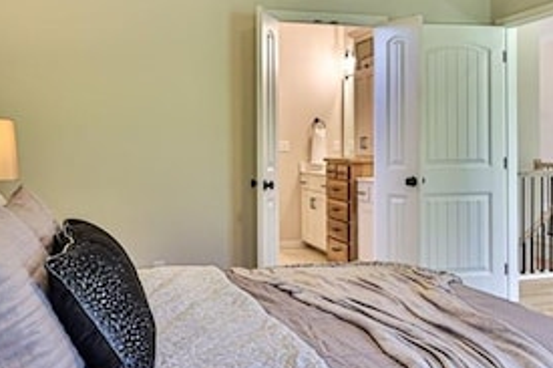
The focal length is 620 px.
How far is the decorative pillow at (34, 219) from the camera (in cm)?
196.5
